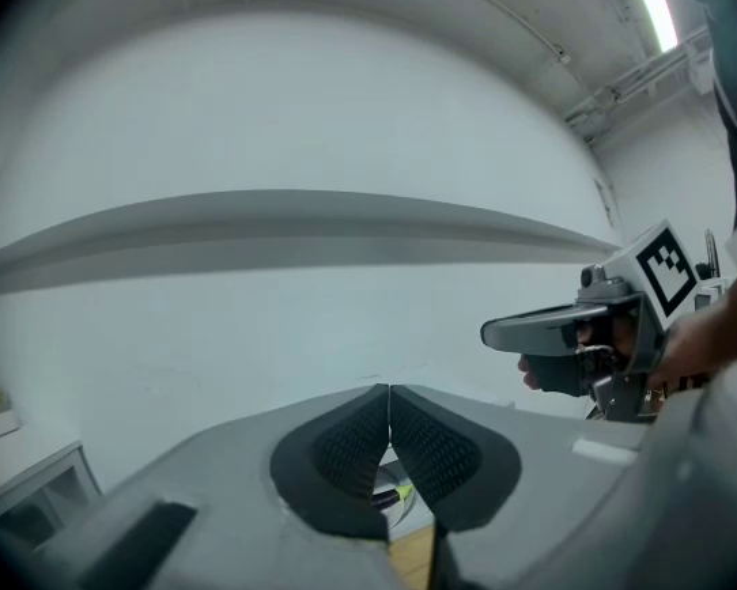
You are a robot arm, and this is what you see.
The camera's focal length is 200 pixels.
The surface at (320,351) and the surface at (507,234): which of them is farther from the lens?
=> the surface at (507,234)
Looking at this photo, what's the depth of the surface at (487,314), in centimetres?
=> 74.9 centimetres
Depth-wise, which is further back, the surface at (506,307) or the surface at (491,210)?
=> the surface at (506,307)
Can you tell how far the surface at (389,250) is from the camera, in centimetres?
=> 67.0 centimetres
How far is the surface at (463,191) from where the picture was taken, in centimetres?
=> 58.6 centimetres
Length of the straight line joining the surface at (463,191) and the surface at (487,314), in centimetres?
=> 49.0 centimetres
